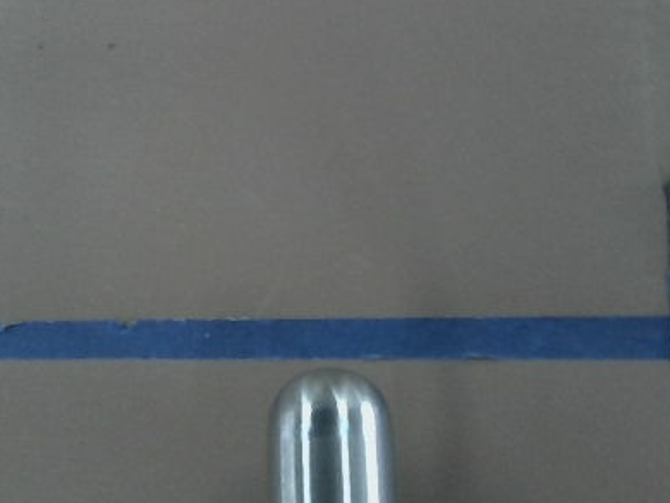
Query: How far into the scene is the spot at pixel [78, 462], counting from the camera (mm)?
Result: About 196 mm
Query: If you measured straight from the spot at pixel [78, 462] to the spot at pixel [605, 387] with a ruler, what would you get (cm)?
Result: About 12.6 cm
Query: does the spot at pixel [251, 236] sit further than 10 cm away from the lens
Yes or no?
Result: Yes
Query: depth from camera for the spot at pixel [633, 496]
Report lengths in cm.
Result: About 18.3 cm
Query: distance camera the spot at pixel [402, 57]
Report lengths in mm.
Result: About 208 mm
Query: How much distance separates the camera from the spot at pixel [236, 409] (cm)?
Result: About 19.4 cm
